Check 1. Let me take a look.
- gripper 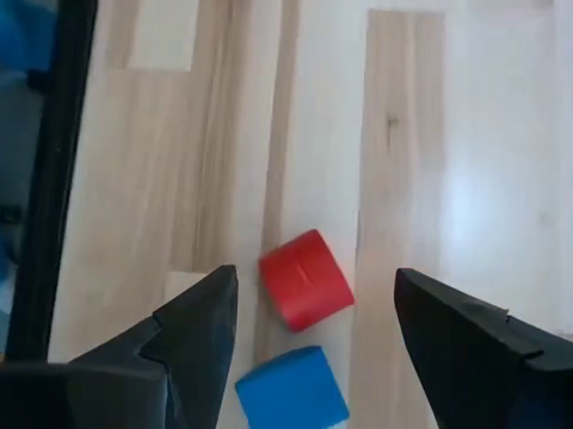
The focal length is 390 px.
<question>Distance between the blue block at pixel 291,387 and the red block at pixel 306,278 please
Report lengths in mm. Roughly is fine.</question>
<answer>44 millimetres</answer>
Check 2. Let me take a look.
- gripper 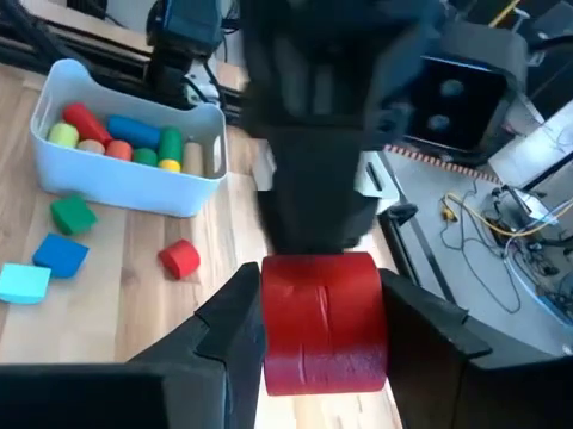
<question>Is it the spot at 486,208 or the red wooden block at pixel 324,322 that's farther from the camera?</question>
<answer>The spot at 486,208</answer>
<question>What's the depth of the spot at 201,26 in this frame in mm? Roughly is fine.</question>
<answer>484 millimetres</answer>
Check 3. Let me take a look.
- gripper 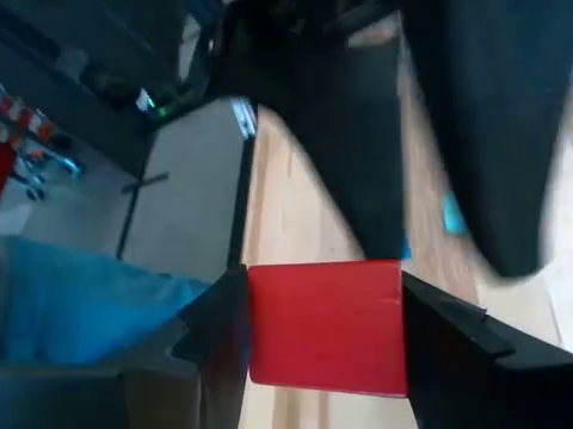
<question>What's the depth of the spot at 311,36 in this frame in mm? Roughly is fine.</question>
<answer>119 millimetres</answer>
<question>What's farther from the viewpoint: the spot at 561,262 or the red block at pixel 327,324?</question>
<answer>The spot at 561,262</answer>
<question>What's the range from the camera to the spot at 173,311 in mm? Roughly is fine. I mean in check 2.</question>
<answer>393 millimetres</answer>
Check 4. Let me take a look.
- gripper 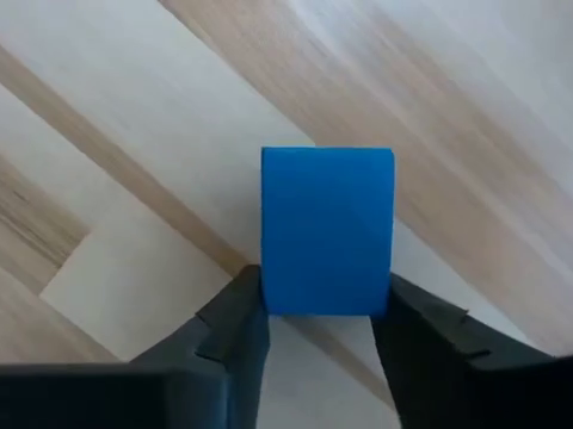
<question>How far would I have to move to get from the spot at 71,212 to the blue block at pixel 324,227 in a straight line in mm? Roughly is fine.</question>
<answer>73 millimetres</answer>
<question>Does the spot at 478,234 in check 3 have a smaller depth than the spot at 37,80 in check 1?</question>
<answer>Yes</answer>
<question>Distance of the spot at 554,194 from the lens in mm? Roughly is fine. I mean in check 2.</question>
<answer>3205 millimetres</answer>
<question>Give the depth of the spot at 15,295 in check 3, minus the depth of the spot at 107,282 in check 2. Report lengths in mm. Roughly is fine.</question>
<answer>300 millimetres</answer>
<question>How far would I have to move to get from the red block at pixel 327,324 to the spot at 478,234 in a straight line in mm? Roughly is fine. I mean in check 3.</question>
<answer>39 millimetres</answer>
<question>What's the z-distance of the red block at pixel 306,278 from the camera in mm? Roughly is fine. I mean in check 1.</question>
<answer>159 millimetres</answer>
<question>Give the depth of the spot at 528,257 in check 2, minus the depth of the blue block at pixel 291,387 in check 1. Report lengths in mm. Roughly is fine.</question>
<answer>2652 millimetres</answer>
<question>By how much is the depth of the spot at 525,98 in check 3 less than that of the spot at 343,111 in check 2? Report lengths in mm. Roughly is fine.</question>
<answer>41 millimetres</answer>
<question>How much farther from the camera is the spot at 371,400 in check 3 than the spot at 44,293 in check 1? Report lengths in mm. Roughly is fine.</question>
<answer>110 millimetres</answer>
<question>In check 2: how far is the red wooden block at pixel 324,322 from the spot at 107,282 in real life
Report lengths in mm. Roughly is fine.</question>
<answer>343 millimetres</answer>
